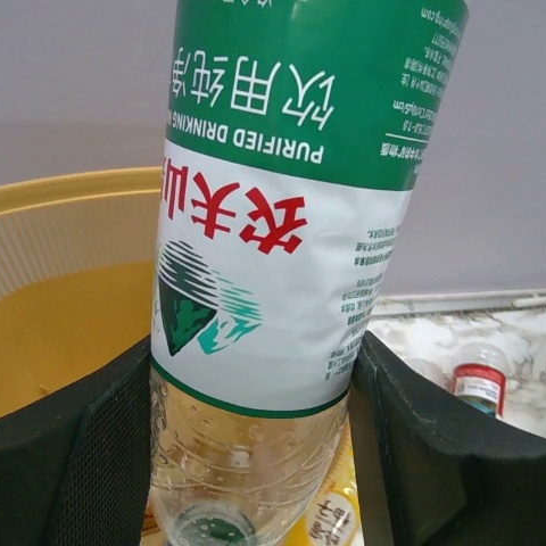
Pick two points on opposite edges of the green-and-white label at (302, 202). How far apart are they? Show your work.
True span ≈ 4.9 cm
Edge pixels: (163, 191), (404, 211)
Span in the image = √((404 − 163)² + (211 − 191)²) = 242 px
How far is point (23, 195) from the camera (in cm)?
31.5
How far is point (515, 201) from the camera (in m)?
0.54
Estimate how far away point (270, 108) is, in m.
0.08
